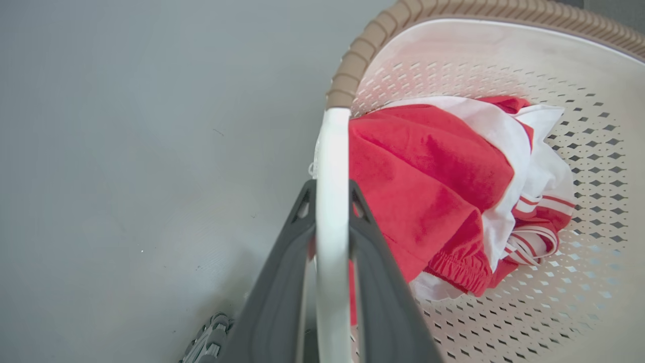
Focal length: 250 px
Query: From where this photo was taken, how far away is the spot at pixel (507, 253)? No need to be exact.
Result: About 22 cm.
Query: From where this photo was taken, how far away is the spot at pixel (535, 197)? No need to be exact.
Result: About 21 cm.
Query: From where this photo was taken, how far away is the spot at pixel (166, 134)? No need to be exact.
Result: About 24 cm.
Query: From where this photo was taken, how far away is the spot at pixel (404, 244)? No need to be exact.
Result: About 14 cm.
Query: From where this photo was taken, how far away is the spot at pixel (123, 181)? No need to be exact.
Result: About 23 cm.
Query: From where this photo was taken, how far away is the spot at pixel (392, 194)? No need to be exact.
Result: About 14 cm.
